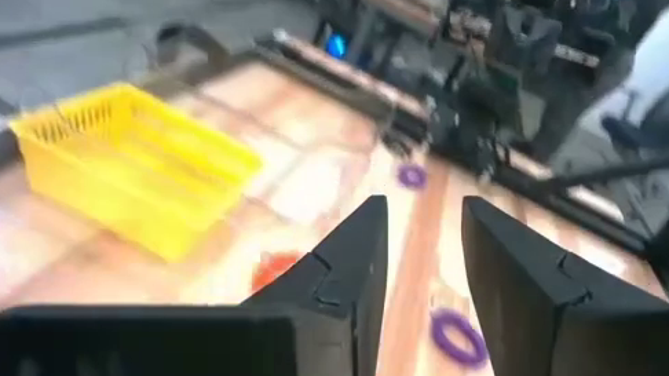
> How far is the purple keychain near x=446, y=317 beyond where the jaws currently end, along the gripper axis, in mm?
Still 237 millimetres.
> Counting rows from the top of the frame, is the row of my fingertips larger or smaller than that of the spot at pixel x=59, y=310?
The row number is smaller for the fingertips.
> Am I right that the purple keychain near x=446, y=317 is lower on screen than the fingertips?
Yes.
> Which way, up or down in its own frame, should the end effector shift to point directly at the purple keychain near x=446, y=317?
Shift down.
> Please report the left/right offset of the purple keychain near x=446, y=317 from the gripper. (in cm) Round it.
4 centimetres to the right, more or less.
